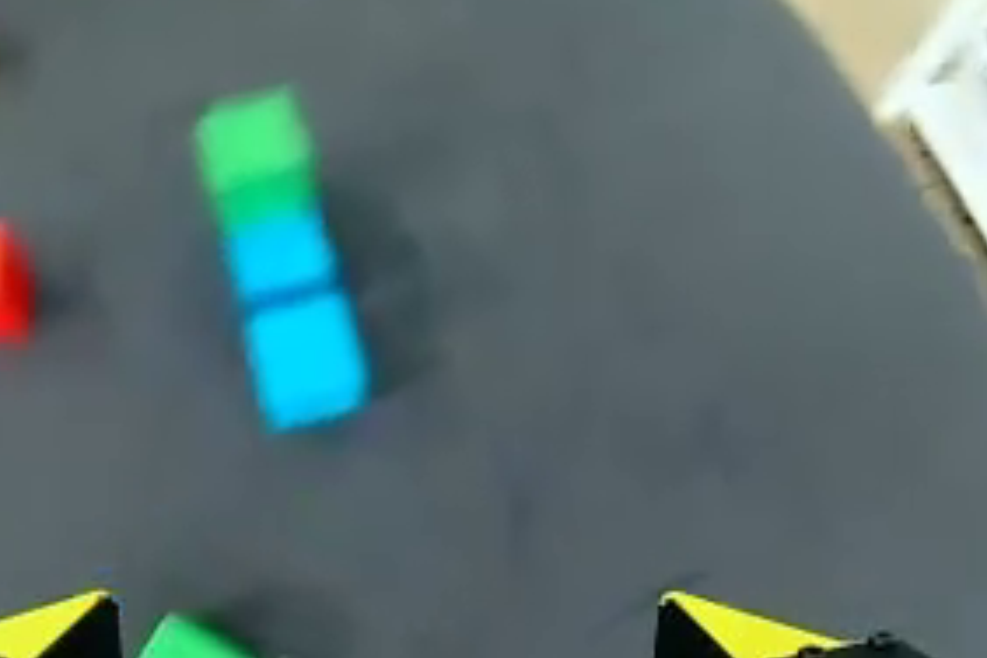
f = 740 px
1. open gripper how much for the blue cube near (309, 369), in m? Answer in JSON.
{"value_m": 0.035}
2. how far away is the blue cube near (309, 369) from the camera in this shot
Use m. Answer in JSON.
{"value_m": 0.229}
